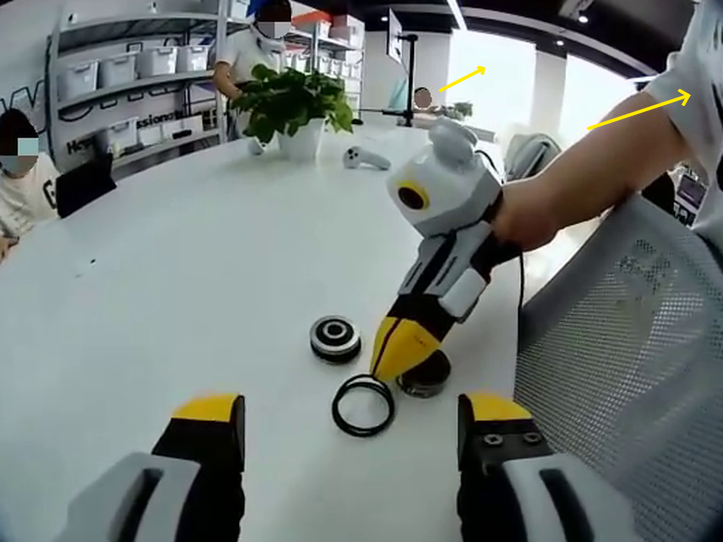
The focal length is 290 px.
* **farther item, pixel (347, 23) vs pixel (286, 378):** pixel (347, 23)
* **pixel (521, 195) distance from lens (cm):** 21.2
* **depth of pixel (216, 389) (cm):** 19.9
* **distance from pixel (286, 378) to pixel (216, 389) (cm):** 6.0
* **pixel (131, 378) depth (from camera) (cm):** 18.8
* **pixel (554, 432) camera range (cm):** 16.8
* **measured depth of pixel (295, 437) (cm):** 17.5
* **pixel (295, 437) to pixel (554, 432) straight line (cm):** 20.1
